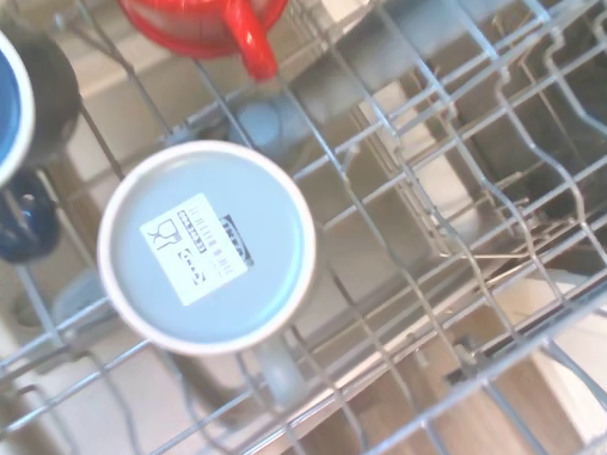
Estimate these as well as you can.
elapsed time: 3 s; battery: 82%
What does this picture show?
It shows several cups, including a pale blue-grey one and a red one, on a metal wire rack that looks like part of a dishwasher.
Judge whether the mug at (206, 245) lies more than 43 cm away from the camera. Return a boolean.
false
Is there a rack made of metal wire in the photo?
Yes, there is
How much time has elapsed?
The elapsed time is 3 seconds.
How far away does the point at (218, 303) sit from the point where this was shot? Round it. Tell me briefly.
The distance between the lens and the point at (218, 303) is 25 cm.
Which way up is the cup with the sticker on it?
Upside down
